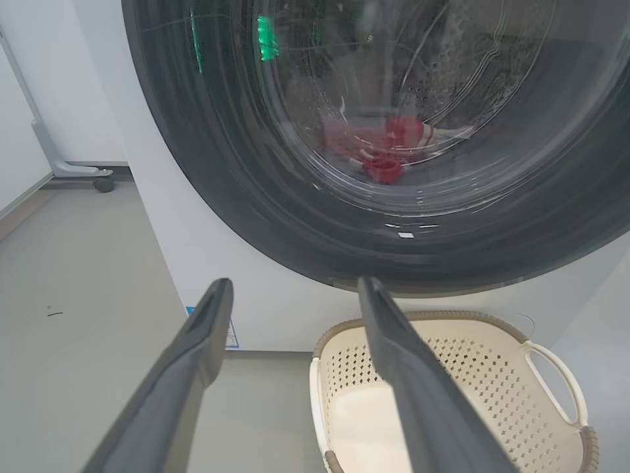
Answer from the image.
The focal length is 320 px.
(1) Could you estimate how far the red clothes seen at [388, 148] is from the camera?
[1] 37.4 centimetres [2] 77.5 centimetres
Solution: 1
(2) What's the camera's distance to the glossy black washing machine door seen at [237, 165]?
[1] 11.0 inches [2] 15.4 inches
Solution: 1
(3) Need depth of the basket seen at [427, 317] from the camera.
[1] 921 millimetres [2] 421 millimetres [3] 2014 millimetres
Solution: 2
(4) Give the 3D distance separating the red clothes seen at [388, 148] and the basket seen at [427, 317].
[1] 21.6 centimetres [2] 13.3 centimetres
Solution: 1
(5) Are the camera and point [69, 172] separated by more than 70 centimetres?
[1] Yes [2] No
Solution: 1
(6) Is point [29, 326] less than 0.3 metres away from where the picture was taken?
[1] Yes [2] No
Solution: 2
